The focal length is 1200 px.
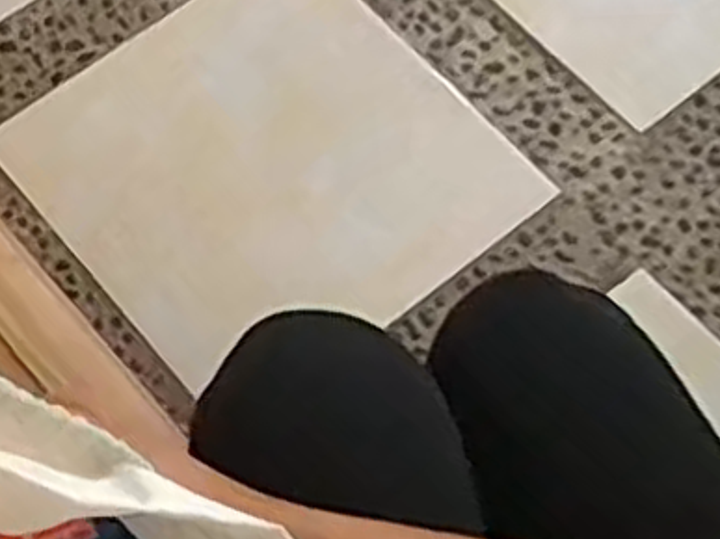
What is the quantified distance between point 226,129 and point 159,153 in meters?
0.069

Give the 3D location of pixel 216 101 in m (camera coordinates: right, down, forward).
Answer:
(-0.138, -0.161, 1.154)

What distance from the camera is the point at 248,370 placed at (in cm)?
59.0

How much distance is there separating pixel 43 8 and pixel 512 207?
20.29 inches

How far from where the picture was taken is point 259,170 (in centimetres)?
116.8

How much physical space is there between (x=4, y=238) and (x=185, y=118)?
0.454 m

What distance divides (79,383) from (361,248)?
53.0 centimetres

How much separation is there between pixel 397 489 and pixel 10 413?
22.3 centimetres

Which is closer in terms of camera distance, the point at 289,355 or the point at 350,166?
the point at 289,355

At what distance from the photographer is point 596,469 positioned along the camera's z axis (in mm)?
613

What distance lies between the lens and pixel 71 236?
1.142 m

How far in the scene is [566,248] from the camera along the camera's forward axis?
3.855 ft

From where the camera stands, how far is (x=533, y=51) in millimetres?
1269

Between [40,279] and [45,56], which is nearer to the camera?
[40,279]

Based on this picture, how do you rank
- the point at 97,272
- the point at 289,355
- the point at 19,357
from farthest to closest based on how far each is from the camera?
the point at 97,272 > the point at 19,357 > the point at 289,355

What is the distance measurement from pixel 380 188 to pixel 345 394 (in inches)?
24.00

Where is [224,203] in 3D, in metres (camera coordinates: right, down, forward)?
(-0.132, -0.064, 1.166)

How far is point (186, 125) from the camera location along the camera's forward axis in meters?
1.154

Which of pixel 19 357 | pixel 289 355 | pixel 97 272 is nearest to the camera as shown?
pixel 289 355

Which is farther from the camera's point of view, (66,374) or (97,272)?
(97,272)

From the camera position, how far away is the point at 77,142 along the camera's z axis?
44.68 inches

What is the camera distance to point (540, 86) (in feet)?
4.089

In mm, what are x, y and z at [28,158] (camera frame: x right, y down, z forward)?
(-316, -107, 1129)
